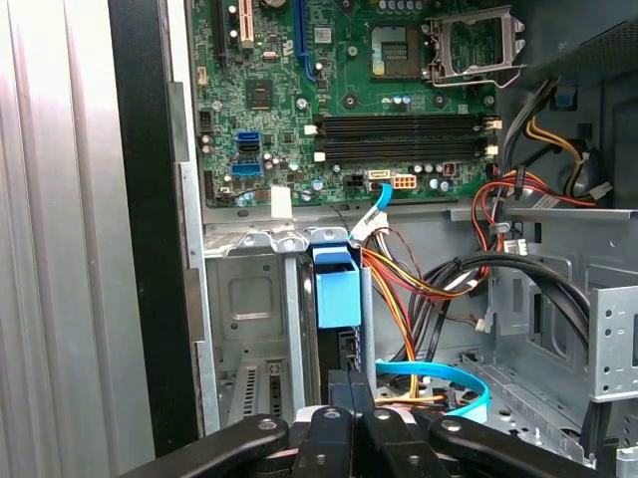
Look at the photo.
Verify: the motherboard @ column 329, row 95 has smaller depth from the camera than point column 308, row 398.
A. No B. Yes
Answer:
A. No
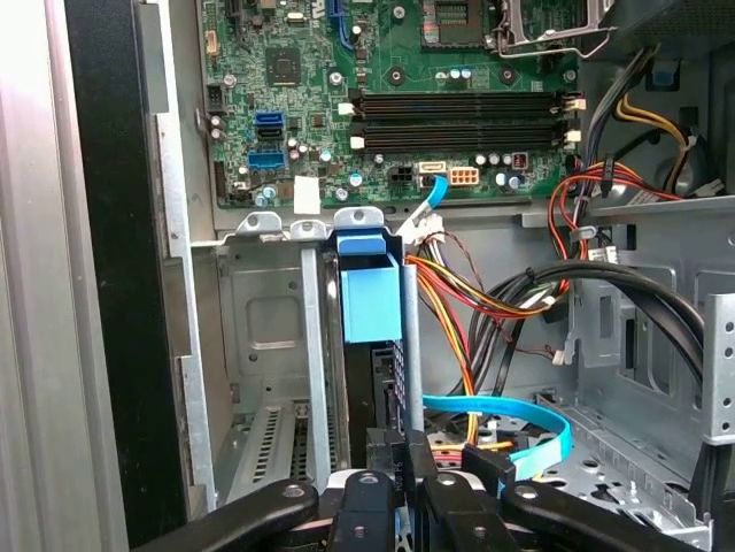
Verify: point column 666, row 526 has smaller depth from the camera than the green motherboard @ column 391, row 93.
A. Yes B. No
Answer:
A. Yes
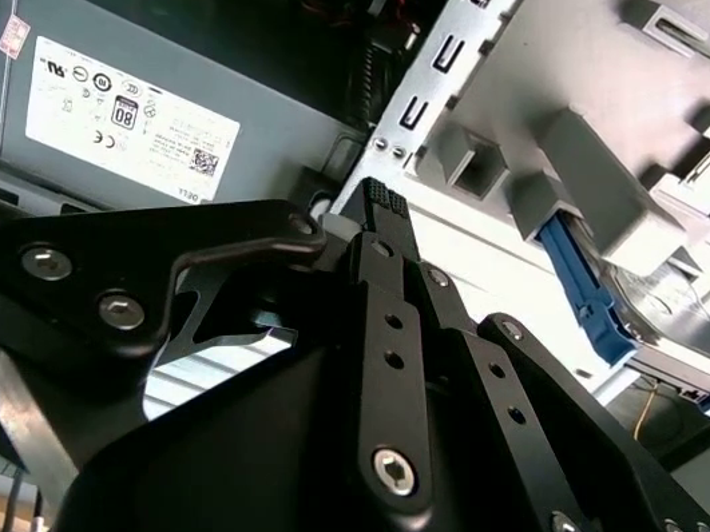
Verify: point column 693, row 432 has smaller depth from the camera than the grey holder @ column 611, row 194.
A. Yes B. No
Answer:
B. No
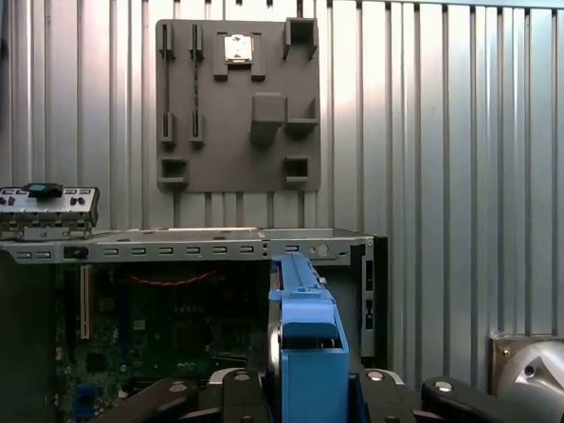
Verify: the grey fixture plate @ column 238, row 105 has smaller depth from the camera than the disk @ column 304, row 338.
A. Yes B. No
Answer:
B. No
